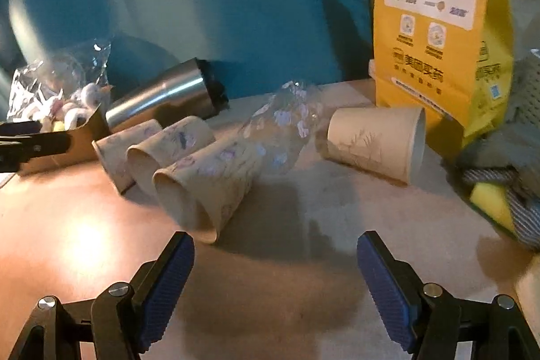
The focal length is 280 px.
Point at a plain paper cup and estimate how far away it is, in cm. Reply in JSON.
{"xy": [381, 140], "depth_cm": 21.8}
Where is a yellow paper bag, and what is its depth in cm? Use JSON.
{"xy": [441, 7], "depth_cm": 18.1}
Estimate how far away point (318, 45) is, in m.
0.388
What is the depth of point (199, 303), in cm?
18.7
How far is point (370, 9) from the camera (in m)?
0.370
